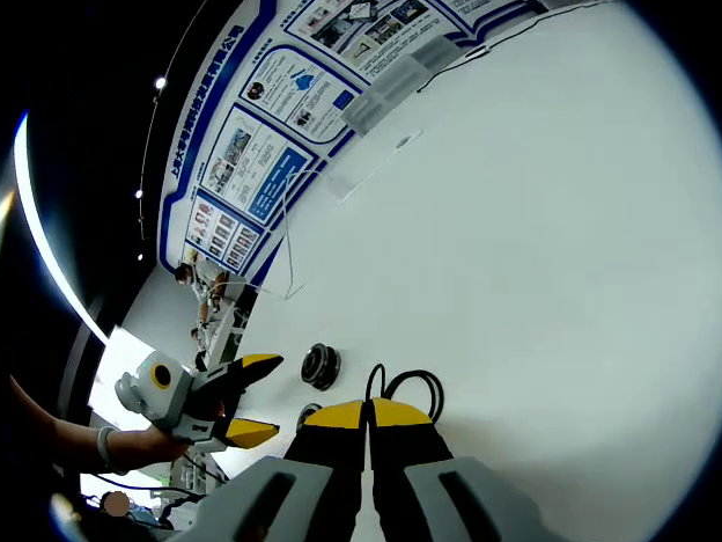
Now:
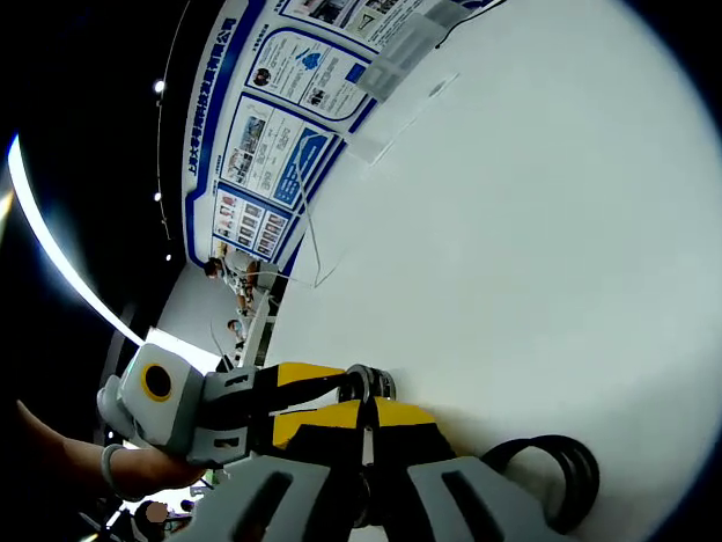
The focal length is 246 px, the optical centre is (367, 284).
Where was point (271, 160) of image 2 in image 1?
[251, 174]
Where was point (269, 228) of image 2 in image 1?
[240, 241]
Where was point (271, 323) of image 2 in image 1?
[235, 334]
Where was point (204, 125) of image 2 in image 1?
[193, 129]
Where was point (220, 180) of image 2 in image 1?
[200, 186]
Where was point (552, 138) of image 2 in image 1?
[457, 203]
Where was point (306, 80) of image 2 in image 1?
[296, 100]
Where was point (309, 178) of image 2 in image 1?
[285, 196]
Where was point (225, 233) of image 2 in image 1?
[197, 240]
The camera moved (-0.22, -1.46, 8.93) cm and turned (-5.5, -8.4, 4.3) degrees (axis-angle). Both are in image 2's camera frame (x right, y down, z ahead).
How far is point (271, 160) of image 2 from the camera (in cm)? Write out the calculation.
In image 1: (251, 174)
Lens distortion: too large to triangulate
Depth by eye ≈ 213.5 cm
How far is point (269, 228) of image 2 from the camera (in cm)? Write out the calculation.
In image 1: (240, 241)
Lens distortion: too large to triangulate
Depth by eye ≈ 298.0 cm
